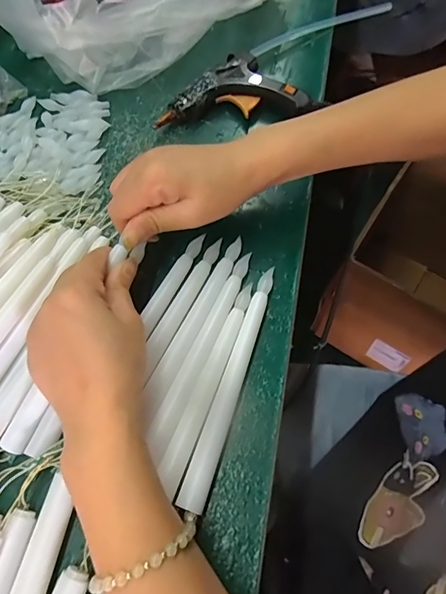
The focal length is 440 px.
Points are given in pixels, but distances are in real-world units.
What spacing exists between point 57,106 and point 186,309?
0.850 ft

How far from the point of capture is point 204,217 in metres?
0.299

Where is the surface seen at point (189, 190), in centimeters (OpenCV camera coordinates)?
(-2.3, -7.3, 29.0)

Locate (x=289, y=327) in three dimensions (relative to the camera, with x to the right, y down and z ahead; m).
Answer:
(0.049, 0.021, 0.327)

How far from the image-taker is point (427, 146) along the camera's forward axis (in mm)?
316

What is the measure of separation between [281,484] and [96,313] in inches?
13.02

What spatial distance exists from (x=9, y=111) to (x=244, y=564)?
431 mm

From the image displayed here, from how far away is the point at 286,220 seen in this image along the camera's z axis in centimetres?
36.8

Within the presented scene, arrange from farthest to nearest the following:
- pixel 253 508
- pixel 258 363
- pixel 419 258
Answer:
pixel 419 258 > pixel 258 363 > pixel 253 508

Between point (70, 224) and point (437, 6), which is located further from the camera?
point (437, 6)

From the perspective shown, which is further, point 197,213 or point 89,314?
point 197,213

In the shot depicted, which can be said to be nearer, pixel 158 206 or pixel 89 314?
pixel 89 314

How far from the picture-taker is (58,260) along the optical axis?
322mm

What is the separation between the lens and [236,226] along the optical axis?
357 mm

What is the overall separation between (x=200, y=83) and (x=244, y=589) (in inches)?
15.57

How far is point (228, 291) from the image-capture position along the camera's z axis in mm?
330

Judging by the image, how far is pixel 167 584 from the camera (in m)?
0.211

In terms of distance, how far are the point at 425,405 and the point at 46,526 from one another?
1.070 ft

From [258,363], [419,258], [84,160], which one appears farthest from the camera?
[419,258]

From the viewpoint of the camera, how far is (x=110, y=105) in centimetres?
42.1

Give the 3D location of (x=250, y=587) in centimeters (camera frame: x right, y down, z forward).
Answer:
(1.6, 16.6, 26.5)

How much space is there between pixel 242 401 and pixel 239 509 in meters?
0.065

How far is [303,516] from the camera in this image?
0.471m
